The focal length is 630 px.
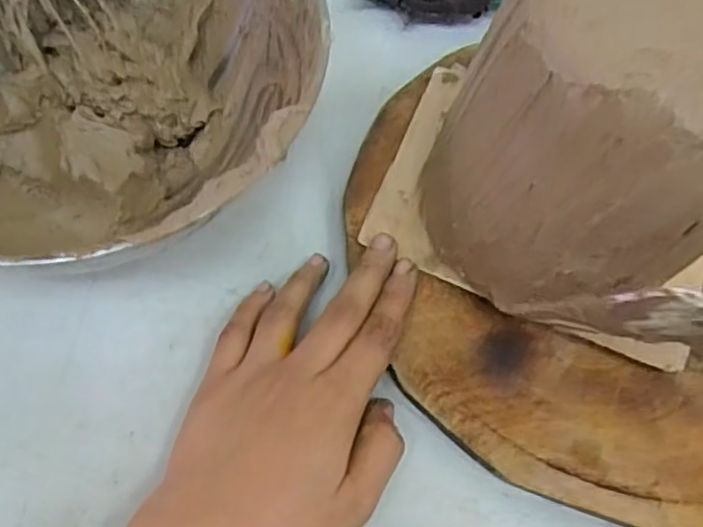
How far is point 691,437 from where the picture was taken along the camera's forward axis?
30.8 cm

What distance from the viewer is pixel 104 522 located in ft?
0.845

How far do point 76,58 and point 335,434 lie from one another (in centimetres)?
23.2

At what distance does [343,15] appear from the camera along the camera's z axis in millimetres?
423

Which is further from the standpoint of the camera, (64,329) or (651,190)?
(64,329)

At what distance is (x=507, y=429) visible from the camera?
0.297m

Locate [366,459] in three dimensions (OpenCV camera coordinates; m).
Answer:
(0.005, 0.082, 0.264)

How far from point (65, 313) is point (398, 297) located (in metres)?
0.164

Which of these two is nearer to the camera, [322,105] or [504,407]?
[504,407]

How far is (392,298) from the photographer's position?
29.9cm

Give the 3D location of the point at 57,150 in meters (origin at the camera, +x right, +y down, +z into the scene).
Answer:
(-0.151, -0.059, 0.306)

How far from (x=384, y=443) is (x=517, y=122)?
0.138 meters

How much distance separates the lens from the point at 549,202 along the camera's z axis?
25.1 cm

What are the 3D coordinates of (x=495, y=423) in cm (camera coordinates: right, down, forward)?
(6.3, 7.3, 29.7)

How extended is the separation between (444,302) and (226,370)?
11.3 cm

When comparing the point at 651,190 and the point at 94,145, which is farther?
the point at 94,145

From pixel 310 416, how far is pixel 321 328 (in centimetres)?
4.5

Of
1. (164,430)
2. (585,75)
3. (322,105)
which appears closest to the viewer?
(585,75)

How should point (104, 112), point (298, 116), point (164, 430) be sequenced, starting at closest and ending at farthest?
1. point (298, 116)
2. point (164, 430)
3. point (104, 112)

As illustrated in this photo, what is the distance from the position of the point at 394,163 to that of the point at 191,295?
0.428ft

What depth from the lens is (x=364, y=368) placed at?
0.903 feet

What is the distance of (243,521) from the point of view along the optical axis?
232 millimetres

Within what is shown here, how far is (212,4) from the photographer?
0.349 m
